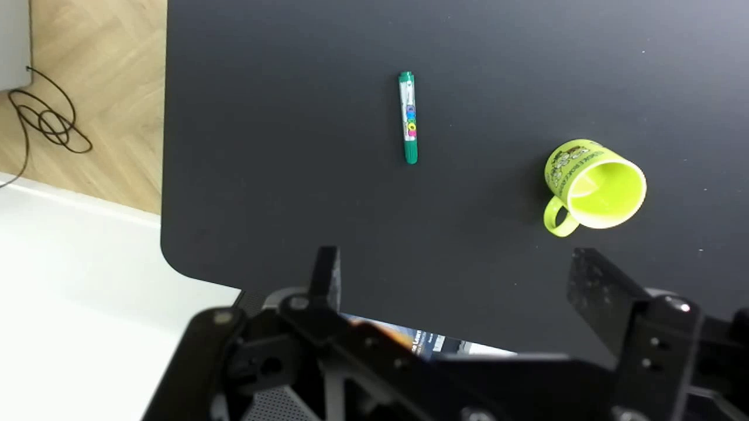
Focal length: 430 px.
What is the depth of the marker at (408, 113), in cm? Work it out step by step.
Physical size ~ 11.6 cm
Endpoints: (405, 72), (413, 163)
Apparent size = sqrt((413 - 405)**2 + (163 - 72)**2) = 91 px
Depth = focal length * physical size / apparent size = 430 * 11.6 / 91 = 54.8 cm
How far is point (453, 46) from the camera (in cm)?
52.8
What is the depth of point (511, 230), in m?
0.626
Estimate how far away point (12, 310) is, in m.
1.068
